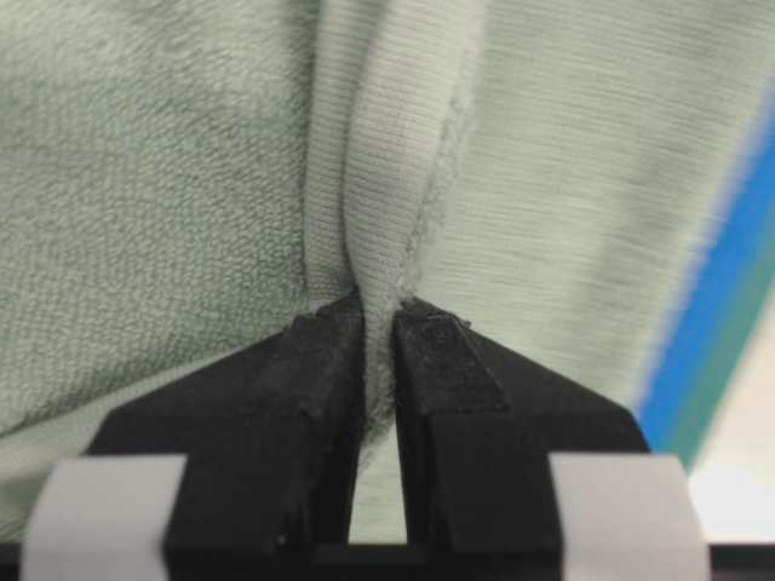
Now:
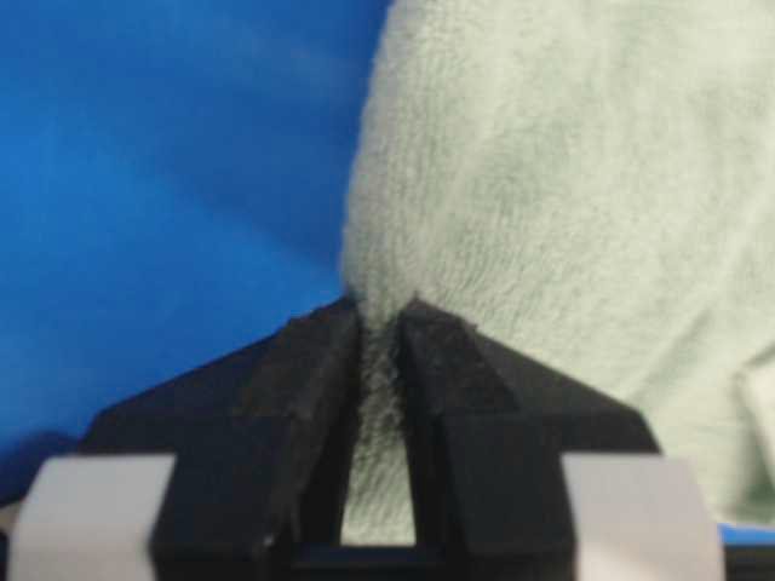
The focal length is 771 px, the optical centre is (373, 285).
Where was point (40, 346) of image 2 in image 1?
out of view
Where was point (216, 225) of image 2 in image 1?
out of view
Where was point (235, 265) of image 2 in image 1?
out of view
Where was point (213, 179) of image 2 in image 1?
out of view
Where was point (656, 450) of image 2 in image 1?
on the gripper
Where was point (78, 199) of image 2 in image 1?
out of view
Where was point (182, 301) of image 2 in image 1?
out of view
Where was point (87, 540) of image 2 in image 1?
on the gripper
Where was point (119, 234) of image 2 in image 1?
out of view
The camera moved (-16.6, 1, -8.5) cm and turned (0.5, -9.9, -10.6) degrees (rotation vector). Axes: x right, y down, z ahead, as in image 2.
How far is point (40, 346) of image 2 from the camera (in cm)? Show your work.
In image 1: out of view, so can't triangulate
Depth ≈ 30.8 cm
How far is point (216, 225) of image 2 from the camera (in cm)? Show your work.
In image 1: out of view, so can't triangulate
Depth ≈ 28.8 cm
